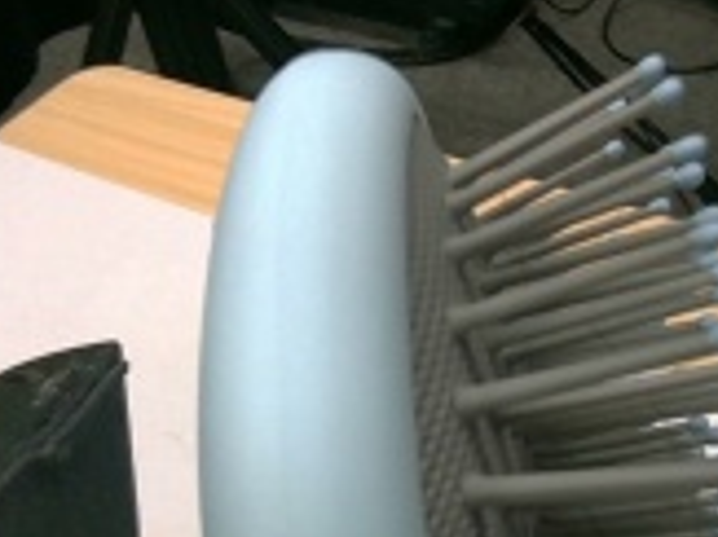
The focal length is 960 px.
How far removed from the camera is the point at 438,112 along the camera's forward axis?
1571mm

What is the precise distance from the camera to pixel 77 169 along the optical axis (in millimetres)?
502

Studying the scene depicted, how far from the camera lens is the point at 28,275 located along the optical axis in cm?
41.4

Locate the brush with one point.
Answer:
(438, 508)

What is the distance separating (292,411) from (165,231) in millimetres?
367

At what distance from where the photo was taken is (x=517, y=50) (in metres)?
1.656

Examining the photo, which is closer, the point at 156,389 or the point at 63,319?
the point at 156,389

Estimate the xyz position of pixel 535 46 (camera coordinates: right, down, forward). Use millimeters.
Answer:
(308, -383, 1662)

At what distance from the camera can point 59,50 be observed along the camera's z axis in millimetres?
1642

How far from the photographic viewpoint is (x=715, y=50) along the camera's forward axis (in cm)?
157.7

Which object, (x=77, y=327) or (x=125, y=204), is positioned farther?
(x=125, y=204)

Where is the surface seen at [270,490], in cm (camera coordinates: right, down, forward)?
(-0.6, 1.5, 6.2)

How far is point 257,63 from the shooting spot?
1682mm

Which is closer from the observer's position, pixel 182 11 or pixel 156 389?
pixel 156 389

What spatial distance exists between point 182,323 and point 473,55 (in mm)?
1370

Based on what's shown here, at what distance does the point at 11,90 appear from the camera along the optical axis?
142.9cm

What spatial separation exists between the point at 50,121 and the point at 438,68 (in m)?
1.188

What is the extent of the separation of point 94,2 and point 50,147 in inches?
44.27
